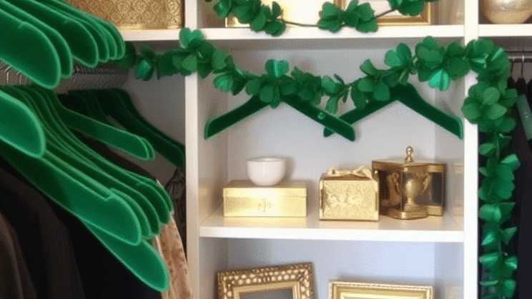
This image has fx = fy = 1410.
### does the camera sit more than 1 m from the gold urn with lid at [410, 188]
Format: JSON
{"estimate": true}

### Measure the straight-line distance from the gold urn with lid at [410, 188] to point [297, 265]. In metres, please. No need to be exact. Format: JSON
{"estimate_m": 0.4}

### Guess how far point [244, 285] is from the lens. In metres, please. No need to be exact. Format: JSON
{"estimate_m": 3.1}

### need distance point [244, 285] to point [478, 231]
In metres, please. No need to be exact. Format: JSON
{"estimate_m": 0.6}

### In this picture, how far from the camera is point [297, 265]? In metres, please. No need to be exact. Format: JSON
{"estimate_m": 3.1}

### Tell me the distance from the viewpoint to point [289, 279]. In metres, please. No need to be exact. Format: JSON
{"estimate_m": 3.1}

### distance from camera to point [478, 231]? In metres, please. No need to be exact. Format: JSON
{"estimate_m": 2.8}

